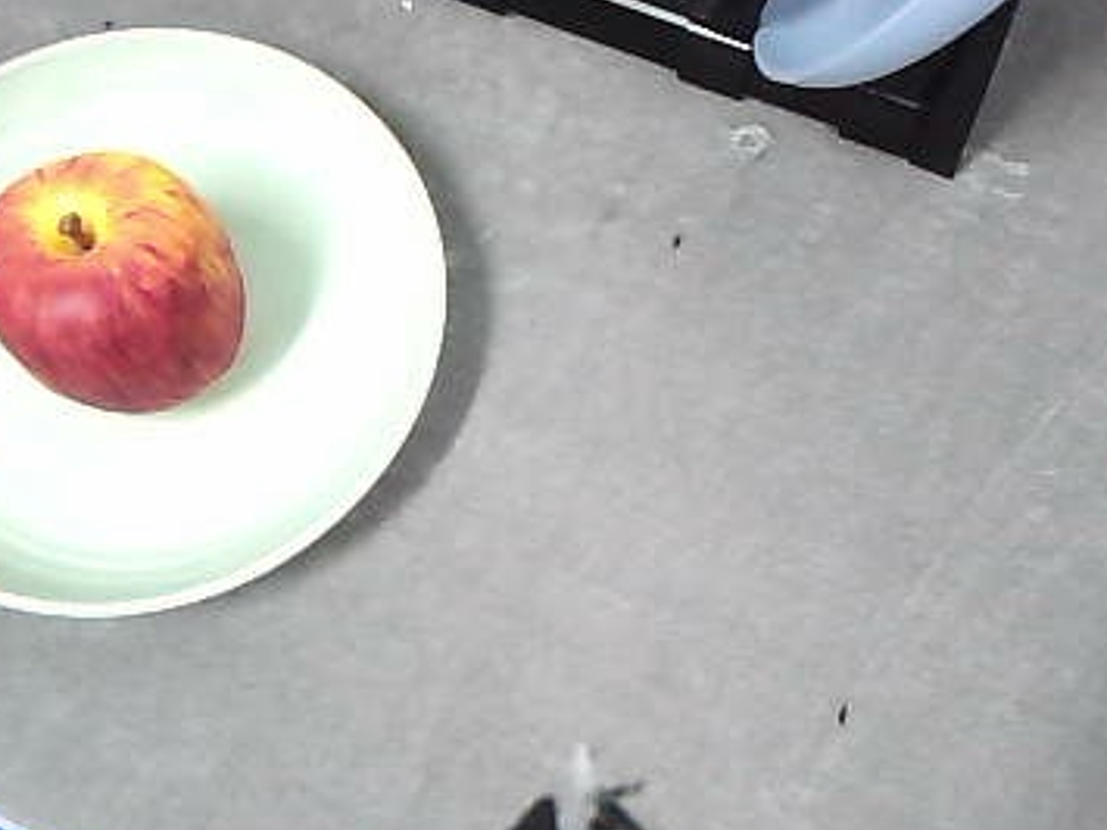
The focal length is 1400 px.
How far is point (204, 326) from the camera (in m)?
0.41
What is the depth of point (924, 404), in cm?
44.2
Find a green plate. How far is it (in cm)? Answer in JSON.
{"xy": [45, 503], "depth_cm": 43.4}
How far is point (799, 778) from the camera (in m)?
0.41
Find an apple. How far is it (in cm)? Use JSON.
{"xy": [107, 279], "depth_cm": 38.7}
